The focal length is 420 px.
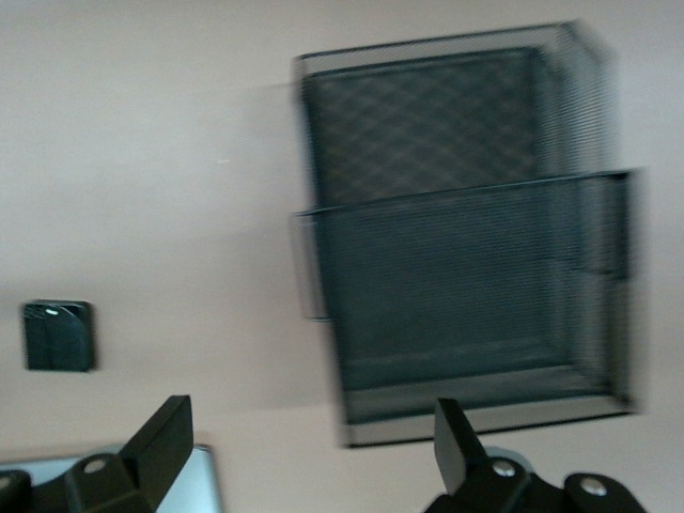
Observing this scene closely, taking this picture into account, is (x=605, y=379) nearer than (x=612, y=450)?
Yes

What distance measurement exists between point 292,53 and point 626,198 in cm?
33.8

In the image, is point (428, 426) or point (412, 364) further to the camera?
point (412, 364)

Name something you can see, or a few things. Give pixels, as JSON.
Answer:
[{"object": "black two-tier mesh tray", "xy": [459, 246]}]

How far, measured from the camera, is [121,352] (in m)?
0.48

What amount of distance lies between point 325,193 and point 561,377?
30.0cm

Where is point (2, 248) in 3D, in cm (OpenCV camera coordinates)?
(-38.7, -1.1, 46.3)

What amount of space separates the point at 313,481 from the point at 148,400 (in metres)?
0.23

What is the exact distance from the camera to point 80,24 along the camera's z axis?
42.3 cm

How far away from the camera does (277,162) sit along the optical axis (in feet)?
1.46

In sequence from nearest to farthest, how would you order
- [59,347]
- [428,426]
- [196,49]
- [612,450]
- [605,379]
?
[428,426], [605,379], [196,49], [59,347], [612,450]

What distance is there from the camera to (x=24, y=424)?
500 mm

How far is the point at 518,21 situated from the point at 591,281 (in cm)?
27.4

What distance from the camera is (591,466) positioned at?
0.51 meters

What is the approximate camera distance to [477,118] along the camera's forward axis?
0.44 metres

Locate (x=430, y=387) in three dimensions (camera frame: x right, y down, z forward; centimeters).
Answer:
(8.6, 13.0, 41.4)

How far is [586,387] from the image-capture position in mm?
373

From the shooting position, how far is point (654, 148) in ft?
1.45
